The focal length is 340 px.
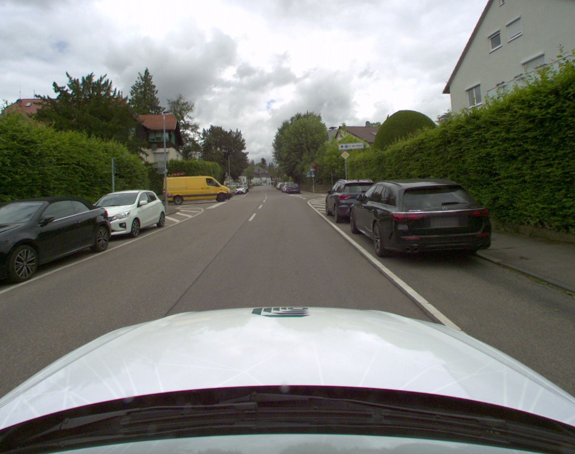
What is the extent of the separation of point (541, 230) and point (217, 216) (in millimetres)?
11805

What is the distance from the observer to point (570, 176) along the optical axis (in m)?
6.49

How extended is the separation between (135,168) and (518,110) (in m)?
17.8

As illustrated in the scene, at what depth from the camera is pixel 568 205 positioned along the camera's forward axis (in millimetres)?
6559

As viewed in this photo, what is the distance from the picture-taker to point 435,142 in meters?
11.2

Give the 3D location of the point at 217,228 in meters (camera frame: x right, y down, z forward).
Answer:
(-2.35, 0.03, 11.46)

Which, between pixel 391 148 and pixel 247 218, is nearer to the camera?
pixel 247 218

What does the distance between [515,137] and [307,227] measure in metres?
6.14

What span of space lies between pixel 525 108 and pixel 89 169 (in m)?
15.5

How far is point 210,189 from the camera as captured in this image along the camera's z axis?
29359mm

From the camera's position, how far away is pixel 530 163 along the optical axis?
7.42 meters

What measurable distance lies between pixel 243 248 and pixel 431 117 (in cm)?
1475

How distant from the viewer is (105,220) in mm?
9611

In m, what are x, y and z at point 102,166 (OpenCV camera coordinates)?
(-8.68, -2.81, 15.53)

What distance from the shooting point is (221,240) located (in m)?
9.12

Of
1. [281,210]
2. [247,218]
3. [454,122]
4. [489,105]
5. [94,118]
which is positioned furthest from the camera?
[94,118]

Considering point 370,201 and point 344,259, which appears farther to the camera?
point 370,201

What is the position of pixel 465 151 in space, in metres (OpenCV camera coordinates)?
(5.02, -2.16, 9.74)

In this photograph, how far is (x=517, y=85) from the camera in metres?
7.48

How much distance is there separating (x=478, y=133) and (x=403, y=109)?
10.4 m

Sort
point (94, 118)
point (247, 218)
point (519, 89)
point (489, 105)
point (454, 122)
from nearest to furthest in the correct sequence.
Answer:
point (519, 89), point (489, 105), point (454, 122), point (247, 218), point (94, 118)

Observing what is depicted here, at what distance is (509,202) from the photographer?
845 cm

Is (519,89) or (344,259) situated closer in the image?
(344,259)
